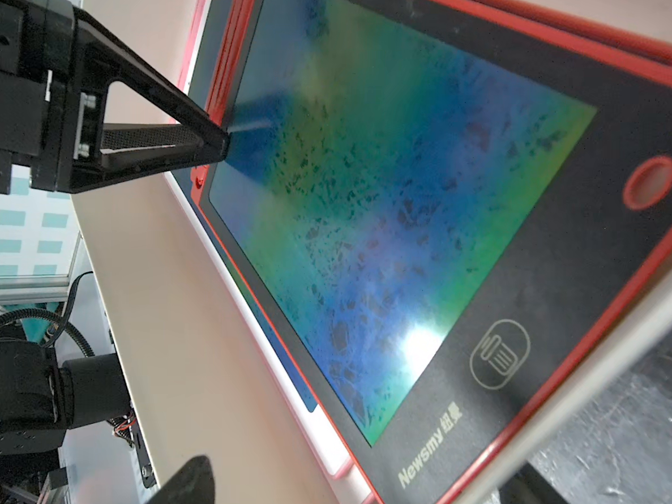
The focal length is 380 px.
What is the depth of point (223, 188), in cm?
22.1
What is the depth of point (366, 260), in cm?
14.0
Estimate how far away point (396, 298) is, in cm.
13.0
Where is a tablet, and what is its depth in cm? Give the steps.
Pixel: (470, 171)
Edge pixels: (365, 478), (521, 17)
Size in pixels = sqrt((521 - 365)^2 + (478 - 17)^2) = 487 px
True size: about 14.5 cm
Distance from the camera = focal length * true size / size in pixels = 380 * 14.5 / 487 = 11.3 cm
